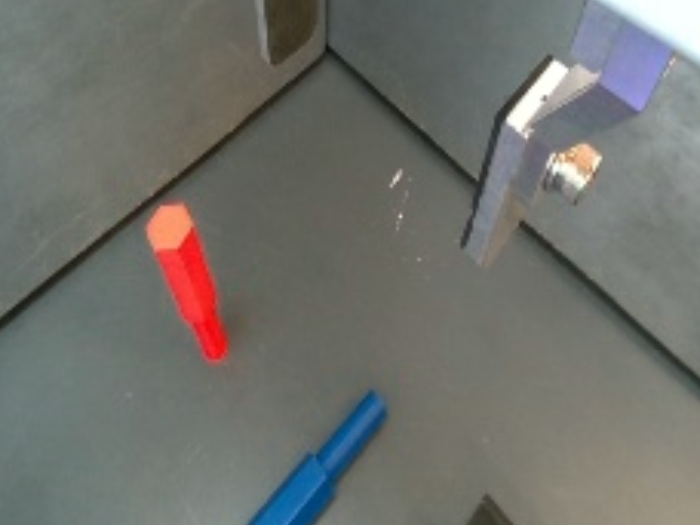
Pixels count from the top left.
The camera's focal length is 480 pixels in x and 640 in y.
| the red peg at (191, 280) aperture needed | 1.9 cm |
